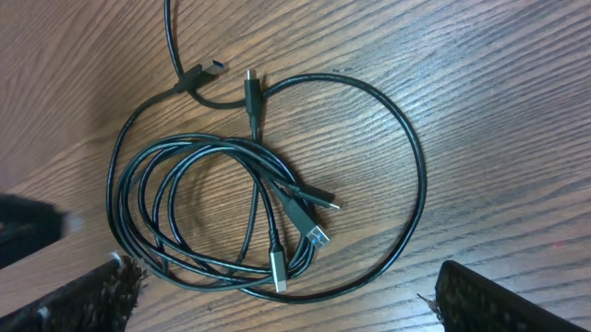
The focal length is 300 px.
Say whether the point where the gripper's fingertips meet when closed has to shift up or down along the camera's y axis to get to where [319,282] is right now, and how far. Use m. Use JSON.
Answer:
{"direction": "down", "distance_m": 0.052}

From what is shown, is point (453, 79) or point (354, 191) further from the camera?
point (354, 191)

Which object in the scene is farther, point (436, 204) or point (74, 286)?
point (436, 204)

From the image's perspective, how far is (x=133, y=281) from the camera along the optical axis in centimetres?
8.7

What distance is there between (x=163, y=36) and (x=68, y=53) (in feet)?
0.458

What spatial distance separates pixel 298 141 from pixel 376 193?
0.212ft

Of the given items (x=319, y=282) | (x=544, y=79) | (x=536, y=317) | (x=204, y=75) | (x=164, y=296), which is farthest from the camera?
(x=164, y=296)

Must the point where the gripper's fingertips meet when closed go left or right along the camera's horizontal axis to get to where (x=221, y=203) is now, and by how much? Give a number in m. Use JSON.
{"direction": "left", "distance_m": 0.060}

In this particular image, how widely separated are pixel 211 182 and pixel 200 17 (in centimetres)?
13.5

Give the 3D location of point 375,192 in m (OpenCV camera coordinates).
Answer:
(0.054, 0.018, 0.197)

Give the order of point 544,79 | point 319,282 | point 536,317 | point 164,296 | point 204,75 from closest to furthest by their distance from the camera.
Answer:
1. point 536,317
2. point 544,79
3. point 319,282
4. point 204,75
5. point 164,296

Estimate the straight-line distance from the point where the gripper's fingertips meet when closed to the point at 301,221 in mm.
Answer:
108

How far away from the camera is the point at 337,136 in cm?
20.4

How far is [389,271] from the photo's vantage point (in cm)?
19.8

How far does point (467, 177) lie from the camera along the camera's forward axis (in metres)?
0.174

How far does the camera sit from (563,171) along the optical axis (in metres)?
0.155

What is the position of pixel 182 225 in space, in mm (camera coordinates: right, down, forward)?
(-100, 55, 271)

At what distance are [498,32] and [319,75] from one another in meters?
0.103

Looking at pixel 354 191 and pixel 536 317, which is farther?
pixel 354 191

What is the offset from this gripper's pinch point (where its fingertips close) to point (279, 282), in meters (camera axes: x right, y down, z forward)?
(-0.009, 0.046, 0.110)

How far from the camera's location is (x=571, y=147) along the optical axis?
15.3 cm

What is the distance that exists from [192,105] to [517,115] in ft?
0.745

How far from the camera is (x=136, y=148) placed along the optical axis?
11.30 inches

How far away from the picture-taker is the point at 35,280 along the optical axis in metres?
0.388

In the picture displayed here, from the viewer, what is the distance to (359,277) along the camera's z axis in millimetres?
206

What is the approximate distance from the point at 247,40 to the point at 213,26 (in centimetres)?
3.5

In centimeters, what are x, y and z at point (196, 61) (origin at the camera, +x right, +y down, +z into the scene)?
(-8.0, -8.5, 24.7)
